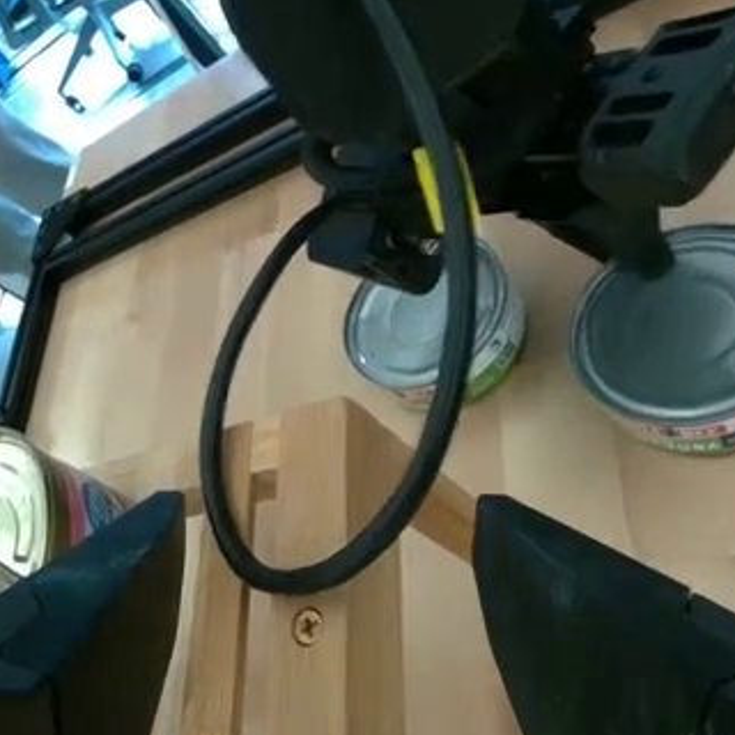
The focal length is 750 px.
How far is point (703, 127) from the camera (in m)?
0.183
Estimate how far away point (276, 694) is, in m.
0.162
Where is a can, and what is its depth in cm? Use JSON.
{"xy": [697, 343], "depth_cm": 27.5}
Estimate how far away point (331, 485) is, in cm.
17.7
